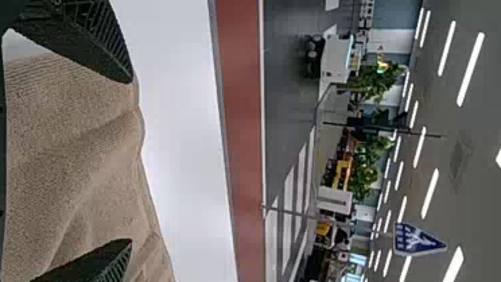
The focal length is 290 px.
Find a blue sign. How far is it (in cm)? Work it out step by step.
Location: (415, 243)
Opposite edges: (395, 239), (438, 239)
Apparent size = 438 - 395 = 43 px
Real size ≈ 41.6 cm
Distance = focal length * real size / apparent size = 290 * 41.6 / 43 = 280.6 cm
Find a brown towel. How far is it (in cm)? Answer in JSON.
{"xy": [81, 204], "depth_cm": 25.5}
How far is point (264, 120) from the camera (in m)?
3.431
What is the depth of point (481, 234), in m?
3.729
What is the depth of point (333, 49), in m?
4.679
